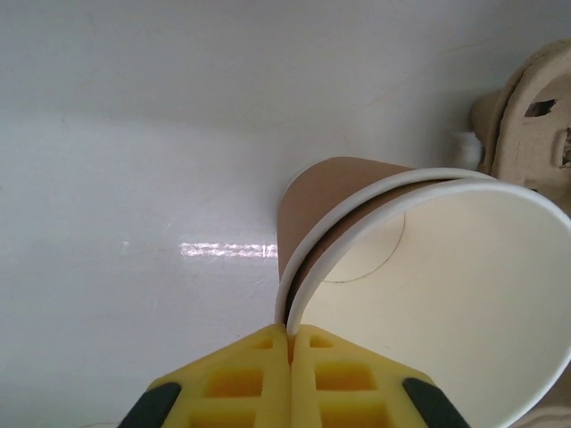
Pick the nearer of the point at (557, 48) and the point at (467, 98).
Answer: The point at (557, 48).
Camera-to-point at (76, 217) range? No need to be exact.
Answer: 17 centimetres.
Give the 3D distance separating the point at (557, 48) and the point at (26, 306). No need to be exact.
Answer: 26 centimetres.
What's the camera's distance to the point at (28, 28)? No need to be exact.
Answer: 14 centimetres.
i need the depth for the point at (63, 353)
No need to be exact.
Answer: 19 centimetres.
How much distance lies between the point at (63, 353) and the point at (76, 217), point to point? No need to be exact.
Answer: 8 centimetres.
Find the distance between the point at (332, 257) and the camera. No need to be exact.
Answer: 8 centimetres.
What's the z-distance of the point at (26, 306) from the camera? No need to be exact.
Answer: 18 centimetres.
